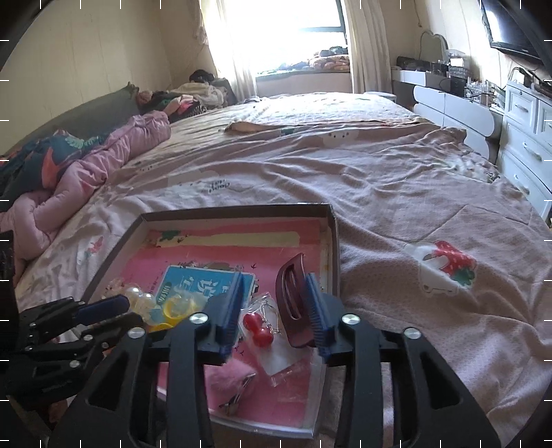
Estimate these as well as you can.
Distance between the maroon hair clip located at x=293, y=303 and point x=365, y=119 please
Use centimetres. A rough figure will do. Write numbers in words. Sixty-nine centimetres.
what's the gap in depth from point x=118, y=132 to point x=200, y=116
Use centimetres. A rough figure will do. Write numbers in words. Sixty-three centimetres.
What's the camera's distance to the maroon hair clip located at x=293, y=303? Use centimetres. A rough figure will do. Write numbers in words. Sixteen centimetres.
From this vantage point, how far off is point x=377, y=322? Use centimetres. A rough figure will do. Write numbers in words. Fifteen centimetres.
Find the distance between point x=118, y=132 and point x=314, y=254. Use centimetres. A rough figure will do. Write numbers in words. One hundred fifteen centimetres.
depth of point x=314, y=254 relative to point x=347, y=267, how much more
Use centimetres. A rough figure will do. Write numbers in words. Four centimetres.
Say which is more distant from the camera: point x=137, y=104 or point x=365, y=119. Point x=137, y=104.
